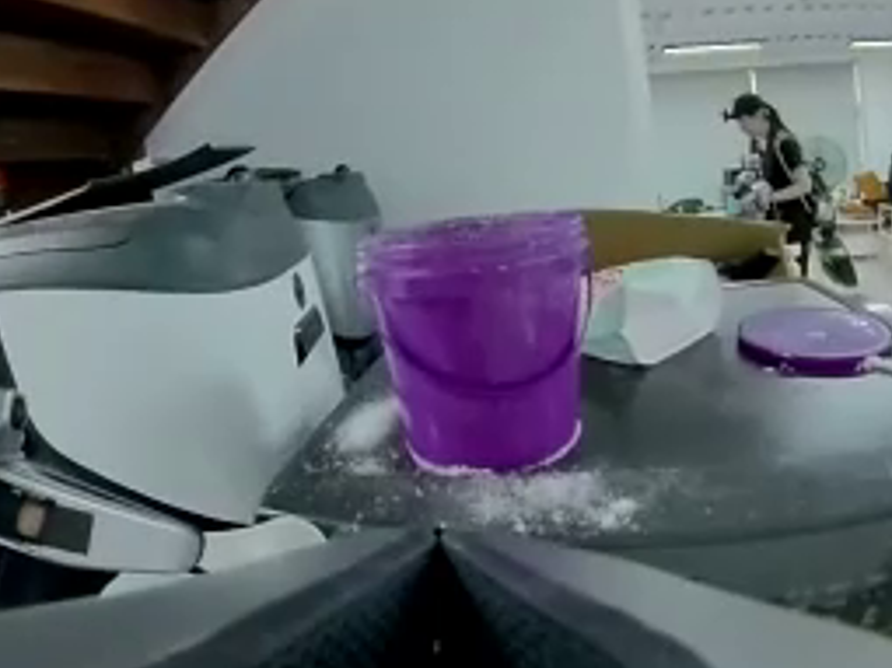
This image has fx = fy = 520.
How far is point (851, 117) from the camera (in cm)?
455.4
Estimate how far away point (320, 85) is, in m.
1.688
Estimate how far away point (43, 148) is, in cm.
145.4
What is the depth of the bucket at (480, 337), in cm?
35.5
